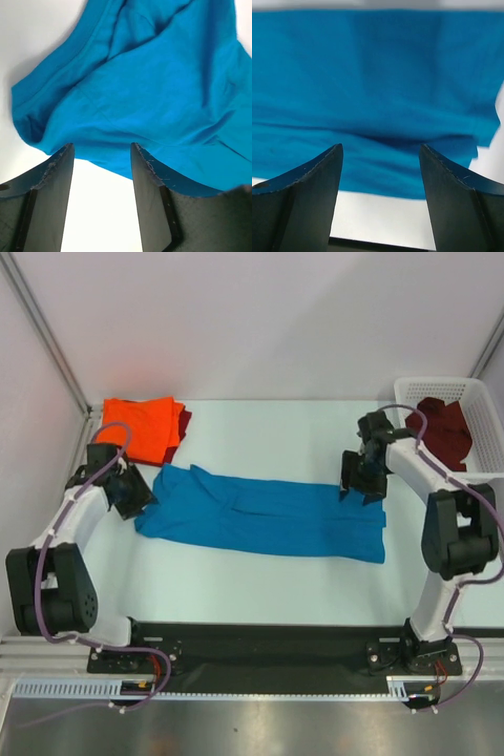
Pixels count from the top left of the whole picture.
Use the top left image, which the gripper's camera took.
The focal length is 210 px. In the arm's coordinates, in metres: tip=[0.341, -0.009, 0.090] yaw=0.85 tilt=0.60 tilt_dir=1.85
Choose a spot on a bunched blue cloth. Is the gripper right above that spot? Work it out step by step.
Bunched blue cloth: at (156, 84)
Where the gripper would land: (74, 108)
Error right in the image ≈ 0.090 m
Error up in the image ≈ 0.017 m
Image right, in the arm's axes = (cos(yaw), sin(yaw)) = (cos(0.85), sin(0.85)) = (0.660, 0.751)
Image up, in the arm's axes = (-sin(yaw), cos(yaw)) = (-0.751, 0.660)
Move = error right · image right + error up · image up = 0.090 · (0.660, 0.751) + 0.017 · (-0.751, 0.660) = (0.047, 0.079) m
New position = tip + move = (0.341, -0.009) + (0.047, 0.079) = (0.388, 0.070) m
Distance to move = √(0.047² + 0.079²) = 0.092 m
Lined up (within 0.02 m)? 0.092 ≥ 0.02, so no
